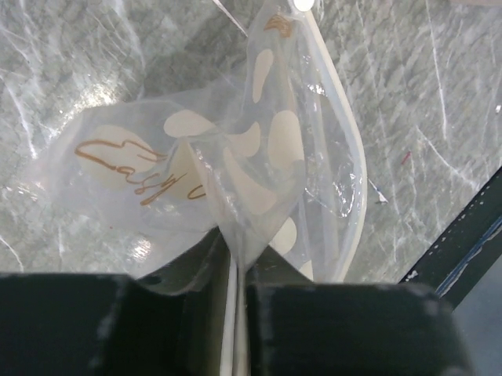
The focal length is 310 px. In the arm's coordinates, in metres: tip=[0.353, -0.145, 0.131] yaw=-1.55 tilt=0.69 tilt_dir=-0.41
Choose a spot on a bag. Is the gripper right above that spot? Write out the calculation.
Bag: pixel (255, 157)
Spot straight below the gripper: (198, 175)
Error right in the picture ≈ 0.051 m
Error up in the picture ≈ 0.014 m
Picture right, in the arm's axes = (cos(yaw), sin(yaw)) = (cos(-1.55), sin(-1.55)) = (0.021, -1.000)
Picture up, in the arm's axes = (-sin(yaw), cos(yaw)) = (1.000, 0.021)
Move = error right · picture right + error up · picture up = 0.051 · (0.021, -1.000) + 0.014 · (1.000, 0.021) = (0.015, -0.051) m
Goal = tip + move = (0.353, -0.145) + (0.015, -0.051) = (0.368, -0.196) m
Distance to move = √(0.015² + (-0.051)²) = 0.053 m
Lined up (within 0.02 m)? 0.053 ≥ 0.02, so no
